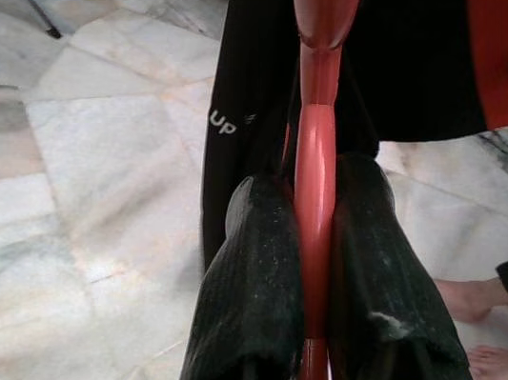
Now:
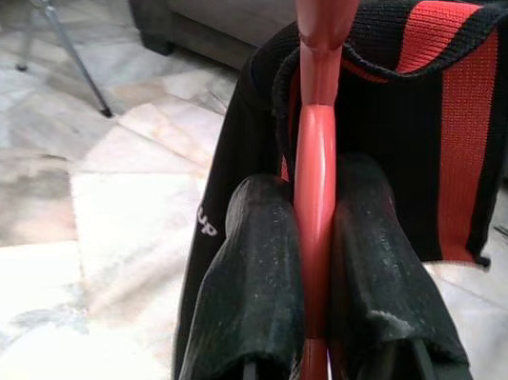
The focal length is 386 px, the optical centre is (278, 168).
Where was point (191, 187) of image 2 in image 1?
[158, 108]
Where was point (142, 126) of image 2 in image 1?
[97, 45]
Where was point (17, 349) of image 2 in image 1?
[4, 280]
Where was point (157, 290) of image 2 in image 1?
[136, 214]
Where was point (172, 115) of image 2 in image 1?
[128, 32]
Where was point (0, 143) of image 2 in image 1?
out of view
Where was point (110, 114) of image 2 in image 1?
[58, 35]
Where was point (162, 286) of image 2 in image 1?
[141, 209]
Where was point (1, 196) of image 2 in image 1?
out of view
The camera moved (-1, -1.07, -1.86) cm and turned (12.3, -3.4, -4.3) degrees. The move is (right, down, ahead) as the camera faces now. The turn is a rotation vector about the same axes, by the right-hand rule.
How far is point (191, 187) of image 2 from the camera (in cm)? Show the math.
In image 1: (158, 108)
Lens distortion: small
Without the rotation = (158, 108) rotated by (-12.3, 3.4, 4.3) degrees = (186, 184)
Parallax in x = 186 - 191 = -5 px, too small to triangulate
Depth ≈ 107.2 cm
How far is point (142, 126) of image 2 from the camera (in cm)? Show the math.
In image 1: (97, 45)
Lens distortion: small
Without the rotation = (97, 45) rotated by (-12.3, 3.4, 4.3) degrees = (138, 122)
Parallax in x = 138 - 142 = -4 px, too small to triangulate
Depth ≈ 121.4 cm
